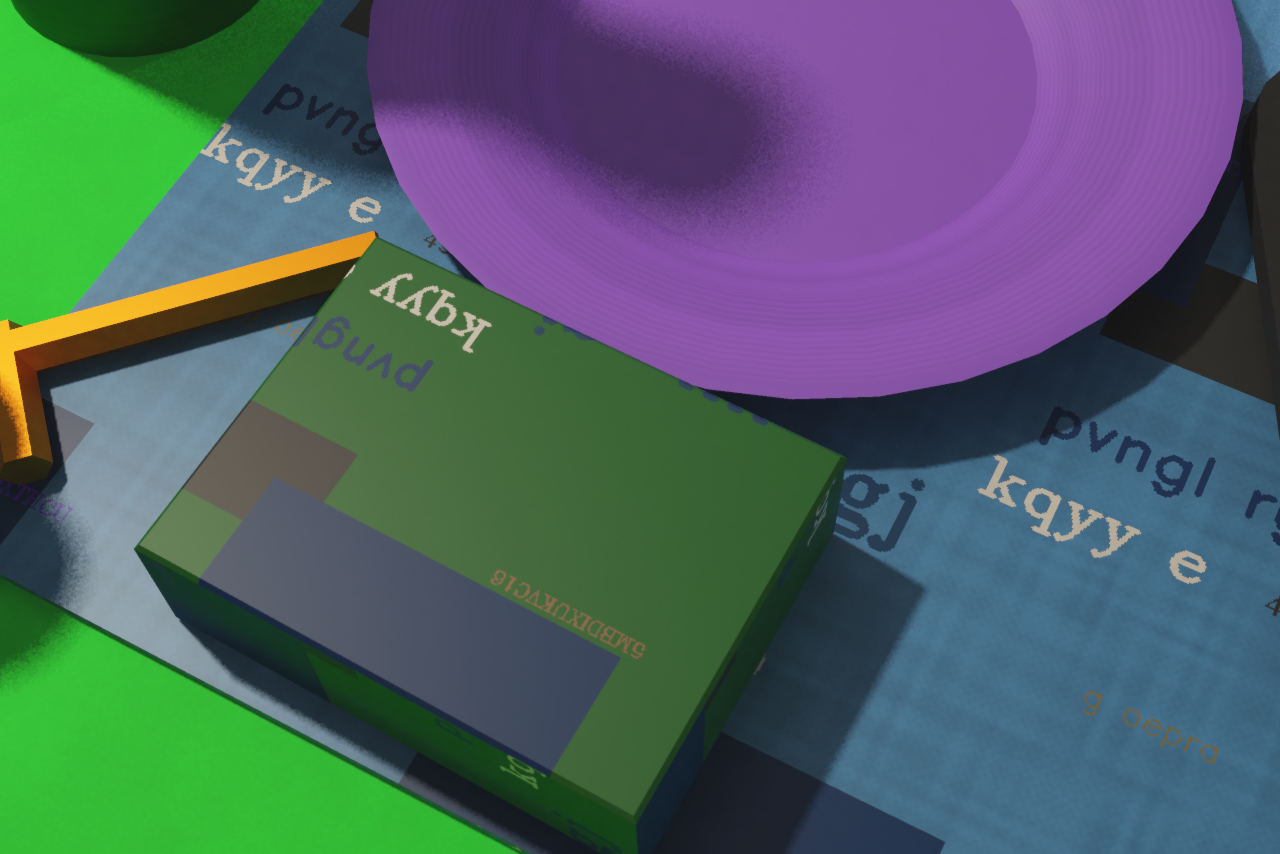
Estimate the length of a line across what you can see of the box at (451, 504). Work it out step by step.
Real size ≈ 9.1 cm
Edges: (254, 394), (753, 672)
Size in the image = sqrt((753 - 254)^2 + (672 - 394)^2) = 571 px
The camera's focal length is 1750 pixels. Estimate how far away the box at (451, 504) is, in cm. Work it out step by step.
Depth = focal length * real size / size in the image = 1750 * 9.1 / 571 = 27.9 cm
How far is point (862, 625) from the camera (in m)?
0.291
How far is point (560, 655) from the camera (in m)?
0.259
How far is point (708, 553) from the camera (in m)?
0.267
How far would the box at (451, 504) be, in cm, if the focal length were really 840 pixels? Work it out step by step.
Depth = focal length * real size / size in the image = 840 * 9.1 / 571 = 13.4 cm
